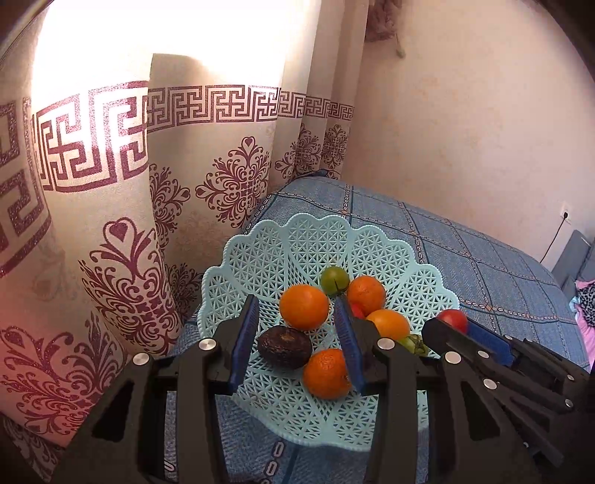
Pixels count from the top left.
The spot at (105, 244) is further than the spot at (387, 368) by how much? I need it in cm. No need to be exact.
3 centimeters.
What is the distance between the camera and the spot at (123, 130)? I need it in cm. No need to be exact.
Roughly 7 centimeters.
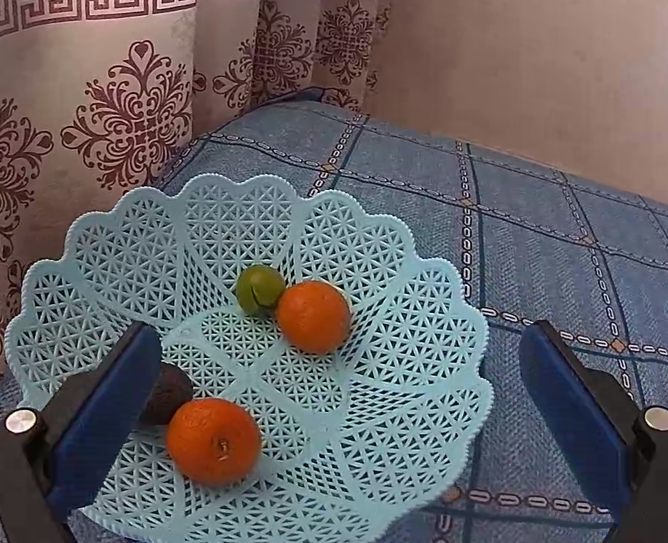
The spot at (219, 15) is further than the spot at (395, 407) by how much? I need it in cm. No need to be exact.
17 centimeters.
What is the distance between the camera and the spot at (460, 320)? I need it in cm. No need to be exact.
Roughly 22 centimeters.
